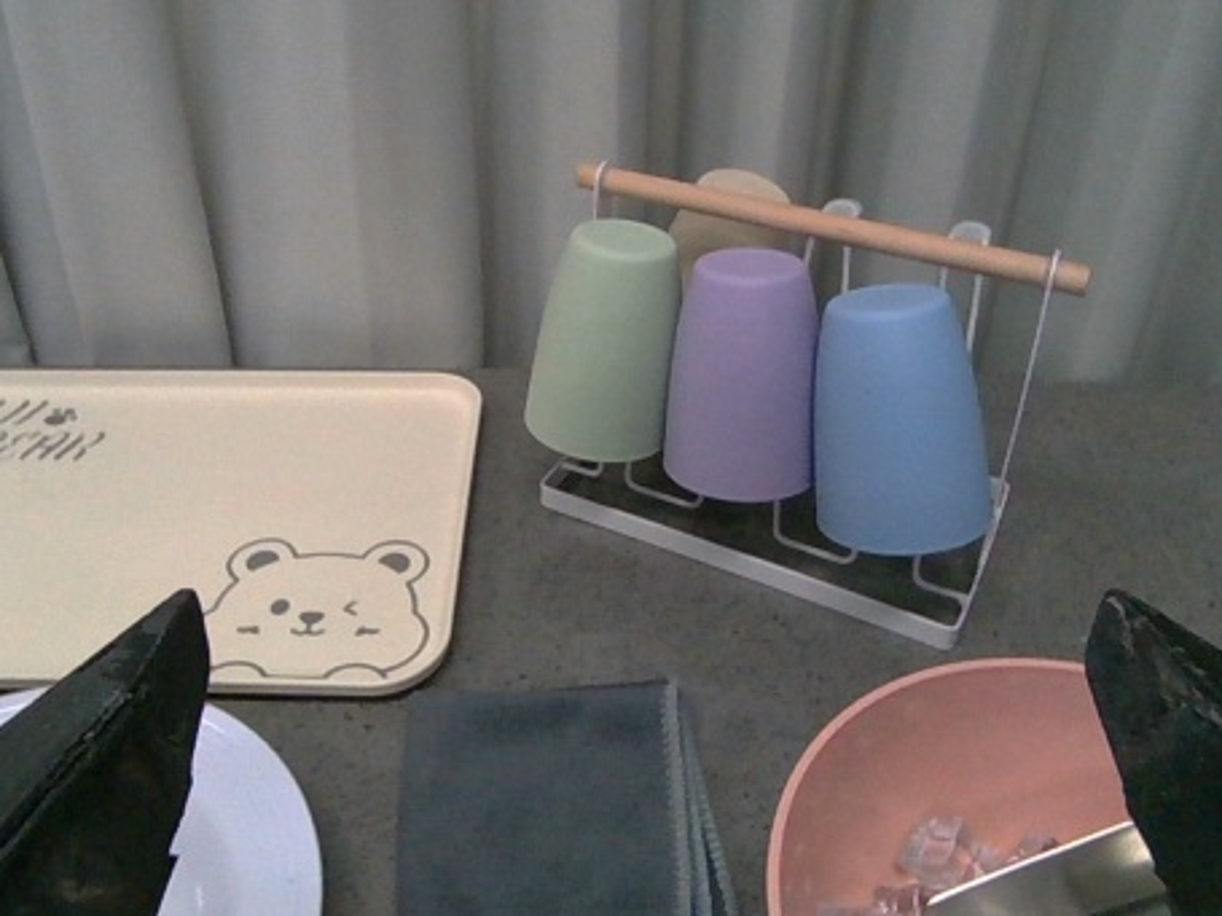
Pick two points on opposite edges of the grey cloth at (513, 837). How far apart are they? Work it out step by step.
Physical size ≈ 12.3 cm
Endpoints: (398, 842), (715, 830)
Apparent size = √((715 - 398)² + (842 - 830)²) = 317 px
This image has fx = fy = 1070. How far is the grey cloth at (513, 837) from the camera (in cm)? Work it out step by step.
Depth = focal length × physical size / apparent size = 1070 × 12.3 / 317 = 41.5 cm
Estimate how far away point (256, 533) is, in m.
0.591
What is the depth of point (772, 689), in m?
0.487
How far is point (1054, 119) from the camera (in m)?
0.689
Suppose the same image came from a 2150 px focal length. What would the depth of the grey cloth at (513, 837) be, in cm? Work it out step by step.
Depth = focal length × physical size / apparent size = 2150 × 12.3 / 317 = 83.4 cm
